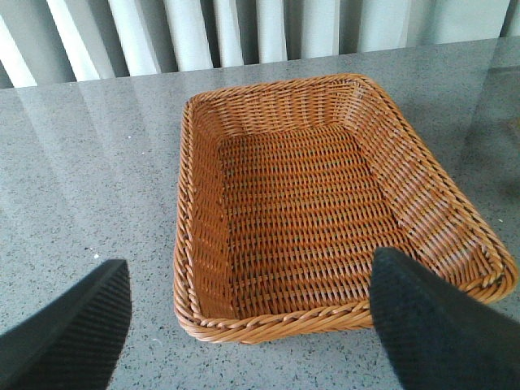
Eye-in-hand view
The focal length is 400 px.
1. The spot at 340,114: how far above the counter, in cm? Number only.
2.4
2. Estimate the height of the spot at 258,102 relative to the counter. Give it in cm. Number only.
4.9
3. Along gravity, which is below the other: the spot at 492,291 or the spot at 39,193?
spot at 39,193
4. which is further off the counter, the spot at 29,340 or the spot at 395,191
spot at 29,340
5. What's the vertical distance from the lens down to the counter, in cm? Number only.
30.5
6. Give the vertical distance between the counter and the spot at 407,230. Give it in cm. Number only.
1.6
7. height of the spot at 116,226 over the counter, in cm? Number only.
0.0
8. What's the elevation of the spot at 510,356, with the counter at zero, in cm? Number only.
24.3
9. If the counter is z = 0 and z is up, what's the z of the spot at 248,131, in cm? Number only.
1.5
